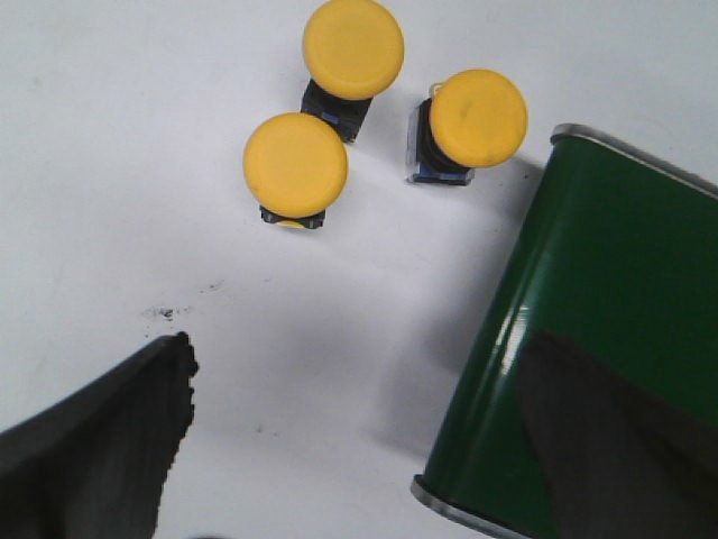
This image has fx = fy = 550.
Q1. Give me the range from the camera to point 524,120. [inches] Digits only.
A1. 8.5

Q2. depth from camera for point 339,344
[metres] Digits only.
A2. 0.276

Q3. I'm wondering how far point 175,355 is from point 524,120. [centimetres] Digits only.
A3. 16.4

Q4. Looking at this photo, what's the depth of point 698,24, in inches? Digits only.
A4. 11.9

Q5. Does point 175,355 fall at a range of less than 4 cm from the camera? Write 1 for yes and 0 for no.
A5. 0

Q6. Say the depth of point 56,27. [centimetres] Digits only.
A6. 26.7

